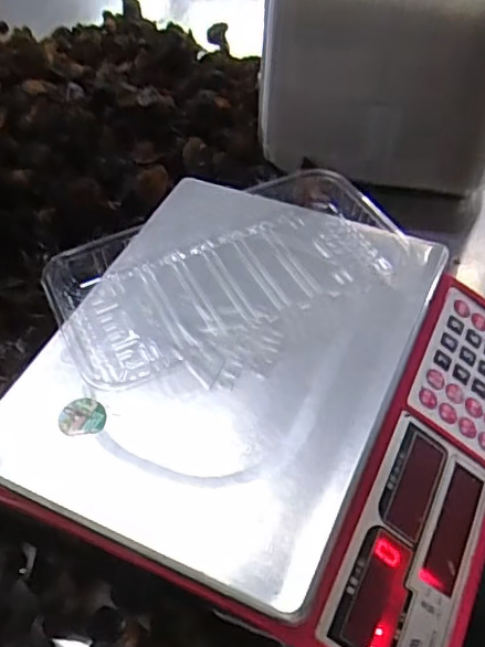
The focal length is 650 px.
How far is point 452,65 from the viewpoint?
604 mm

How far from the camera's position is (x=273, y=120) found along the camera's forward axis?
0.659 meters

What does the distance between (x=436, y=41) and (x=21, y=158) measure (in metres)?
0.401

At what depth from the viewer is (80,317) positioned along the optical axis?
0.440 meters

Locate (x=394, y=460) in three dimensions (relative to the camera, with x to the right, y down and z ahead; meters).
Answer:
(0.095, 0.086, 0.409)

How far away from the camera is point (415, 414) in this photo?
17.00 inches

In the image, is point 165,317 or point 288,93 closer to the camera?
point 165,317

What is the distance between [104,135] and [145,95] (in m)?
0.060

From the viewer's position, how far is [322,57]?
59.5 centimetres

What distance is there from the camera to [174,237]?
49.5 centimetres

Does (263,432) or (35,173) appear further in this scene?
(35,173)

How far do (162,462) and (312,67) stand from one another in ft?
1.321

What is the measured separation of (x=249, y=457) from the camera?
14.81 inches

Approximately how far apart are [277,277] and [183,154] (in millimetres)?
279

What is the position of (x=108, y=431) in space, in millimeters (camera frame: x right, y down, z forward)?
(-81, 65, 386)

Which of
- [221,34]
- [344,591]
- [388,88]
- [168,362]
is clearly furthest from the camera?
[221,34]

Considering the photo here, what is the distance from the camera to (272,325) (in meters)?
0.440

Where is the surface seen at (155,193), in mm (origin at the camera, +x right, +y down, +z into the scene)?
(-88, -129, 649)

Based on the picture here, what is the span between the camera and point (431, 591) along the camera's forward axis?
14.88 inches

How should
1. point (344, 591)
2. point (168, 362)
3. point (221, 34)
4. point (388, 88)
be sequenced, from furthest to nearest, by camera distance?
point (221, 34), point (388, 88), point (168, 362), point (344, 591)

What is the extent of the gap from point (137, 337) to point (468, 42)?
39.9cm

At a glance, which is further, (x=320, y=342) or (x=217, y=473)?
(x=320, y=342)

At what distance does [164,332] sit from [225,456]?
10.1 centimetres
